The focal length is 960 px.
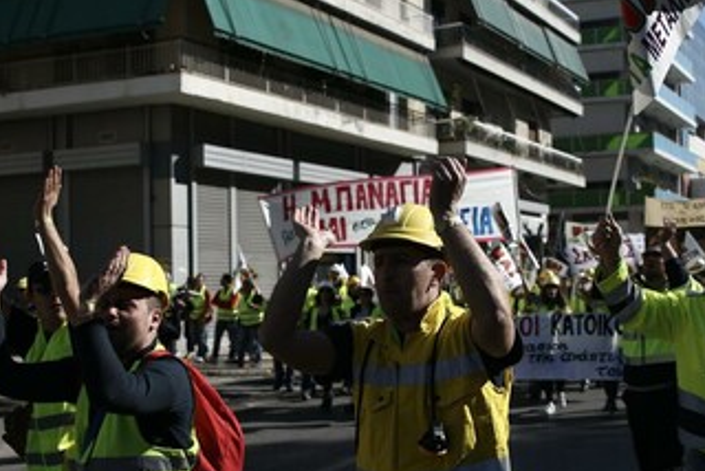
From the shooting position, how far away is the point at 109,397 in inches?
115

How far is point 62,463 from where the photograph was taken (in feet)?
14.0

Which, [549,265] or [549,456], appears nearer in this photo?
[549,456]

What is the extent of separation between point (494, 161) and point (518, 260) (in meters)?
20.8

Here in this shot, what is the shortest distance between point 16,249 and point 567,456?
18.5m

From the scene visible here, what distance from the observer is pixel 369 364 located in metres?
2.98

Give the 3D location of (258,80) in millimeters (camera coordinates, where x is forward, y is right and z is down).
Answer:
(24887, -2336, -3904)

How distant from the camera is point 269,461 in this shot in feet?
32.3

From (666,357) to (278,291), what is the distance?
4.35 meters

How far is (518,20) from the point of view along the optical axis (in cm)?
3778

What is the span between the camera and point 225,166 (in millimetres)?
24206

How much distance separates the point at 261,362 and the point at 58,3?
983 centimetres

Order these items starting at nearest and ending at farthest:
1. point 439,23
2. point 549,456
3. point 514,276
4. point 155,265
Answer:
point 155,265, point 549,456, point 514,276, point 439,23

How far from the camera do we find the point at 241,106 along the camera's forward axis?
23974mm

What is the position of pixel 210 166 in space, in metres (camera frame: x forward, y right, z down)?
(23.77, -3.41, -1.66)

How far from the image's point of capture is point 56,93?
934 inches

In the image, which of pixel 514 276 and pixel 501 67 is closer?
pixel 514 276

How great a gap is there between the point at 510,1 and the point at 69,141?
2054 centimetres

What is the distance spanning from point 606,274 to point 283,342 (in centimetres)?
189

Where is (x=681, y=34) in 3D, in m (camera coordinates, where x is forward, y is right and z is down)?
(5.35, 1.85, -1.13)

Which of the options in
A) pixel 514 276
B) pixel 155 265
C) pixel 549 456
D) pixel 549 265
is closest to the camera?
pixel 155 265

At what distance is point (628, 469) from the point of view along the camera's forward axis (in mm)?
8735

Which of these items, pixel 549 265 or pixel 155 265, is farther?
pixel 549 265
